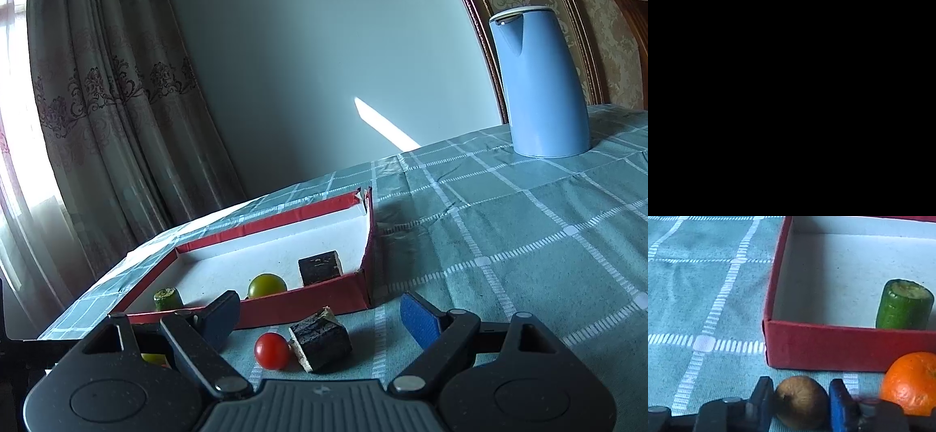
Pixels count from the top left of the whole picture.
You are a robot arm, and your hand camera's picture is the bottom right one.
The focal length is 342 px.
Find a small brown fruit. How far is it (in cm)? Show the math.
Location: (801, 402)
Endpoints: (801, 430), (802, 375)
Size in the image = sqrt((802 - 801)^2 + (430 - 375)^2) = 55 px
Actual size ≈ 2.4 cm
Depth = focal length * actual size / size in the image = 342 * 2.4 / 55 = 14.9 cm
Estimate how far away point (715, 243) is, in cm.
30.8
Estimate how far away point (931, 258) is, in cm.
28.2
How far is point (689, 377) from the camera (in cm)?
17.6
